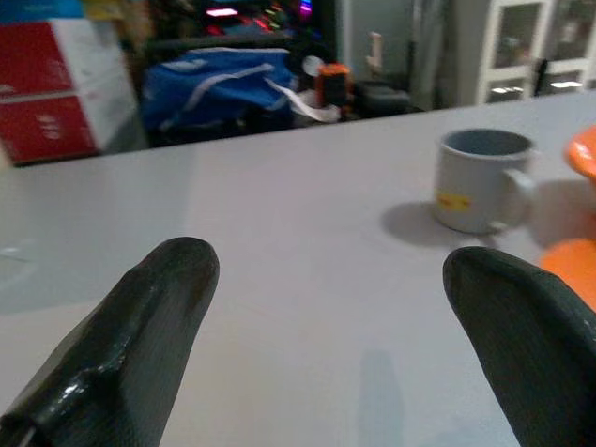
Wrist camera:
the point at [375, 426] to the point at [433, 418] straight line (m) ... 0.032
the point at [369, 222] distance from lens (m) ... 0.393
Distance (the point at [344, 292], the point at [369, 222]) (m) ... 0.109
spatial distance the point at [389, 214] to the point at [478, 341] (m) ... 0.319
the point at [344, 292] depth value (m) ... 0.305
